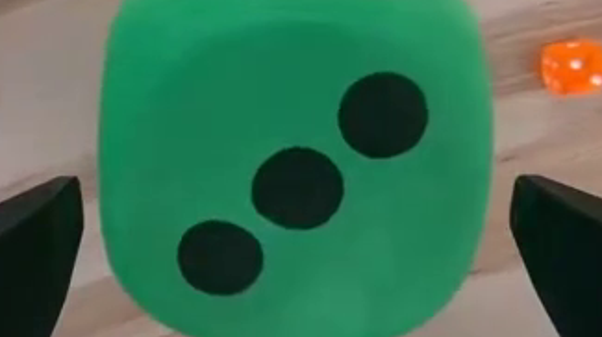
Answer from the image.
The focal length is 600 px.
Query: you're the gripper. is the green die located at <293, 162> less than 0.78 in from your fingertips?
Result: Yes.
